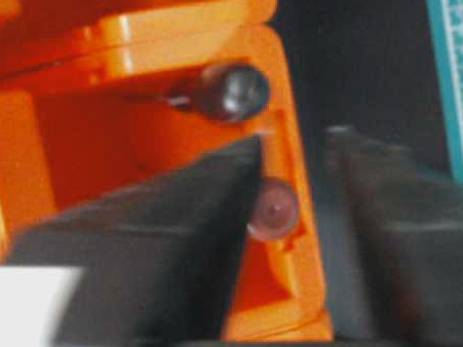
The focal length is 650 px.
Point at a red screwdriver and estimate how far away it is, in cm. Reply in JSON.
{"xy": [272, 213], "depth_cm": 19.7}
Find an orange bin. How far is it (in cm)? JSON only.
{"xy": [113, 38], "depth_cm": 21.5}
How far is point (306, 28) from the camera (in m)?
0.43
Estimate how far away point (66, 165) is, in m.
0.34
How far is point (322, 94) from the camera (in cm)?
42.7
